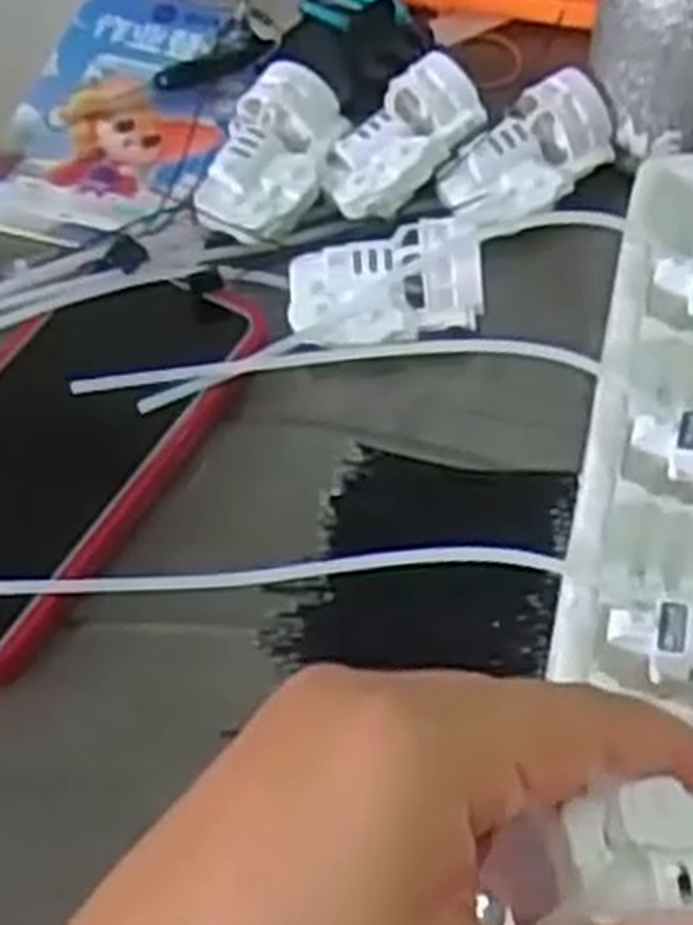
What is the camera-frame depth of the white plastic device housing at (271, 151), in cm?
47.9
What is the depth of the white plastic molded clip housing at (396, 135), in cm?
48.5
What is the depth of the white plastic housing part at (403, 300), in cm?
45.2
